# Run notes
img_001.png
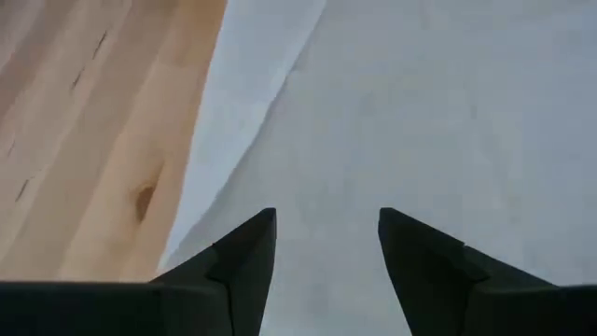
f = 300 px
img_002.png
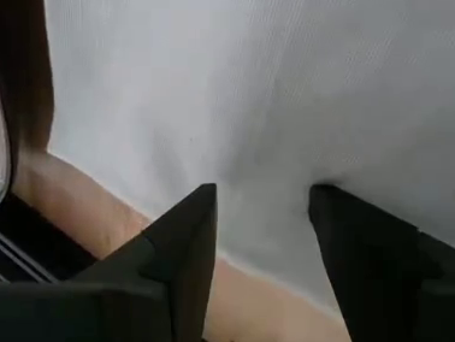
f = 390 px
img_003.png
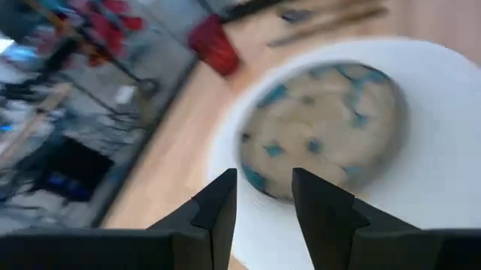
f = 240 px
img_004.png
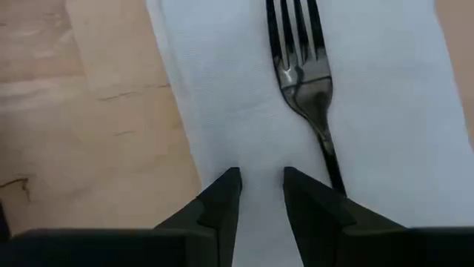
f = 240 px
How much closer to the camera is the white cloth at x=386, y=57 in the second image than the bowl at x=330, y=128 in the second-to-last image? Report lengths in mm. 234 millimetres
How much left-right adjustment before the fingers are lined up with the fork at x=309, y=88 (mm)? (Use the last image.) right by 21 millimetres
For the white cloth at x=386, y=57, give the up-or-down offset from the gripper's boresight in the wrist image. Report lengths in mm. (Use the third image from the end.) up by 43 millimetres
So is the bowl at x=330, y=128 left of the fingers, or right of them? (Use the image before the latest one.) right
